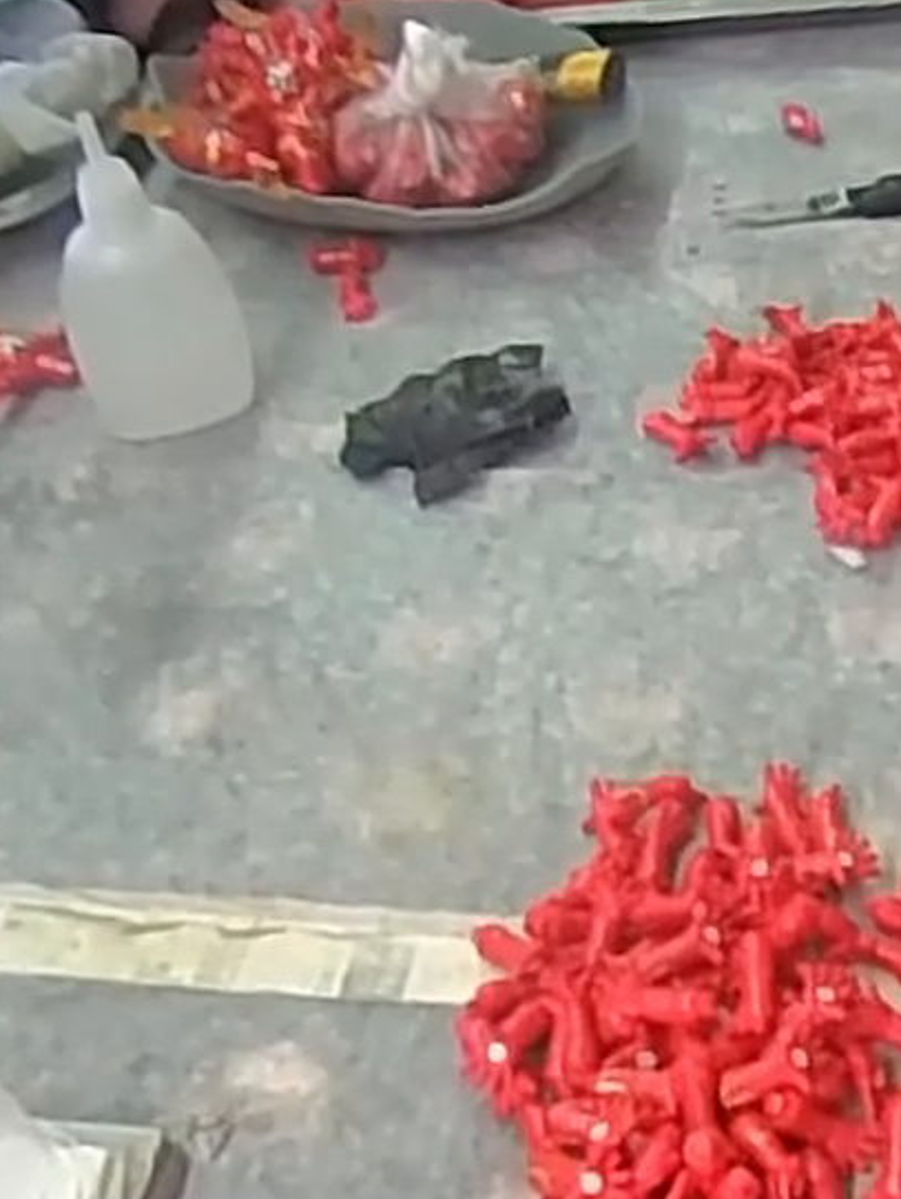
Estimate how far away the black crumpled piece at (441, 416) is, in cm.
48.3
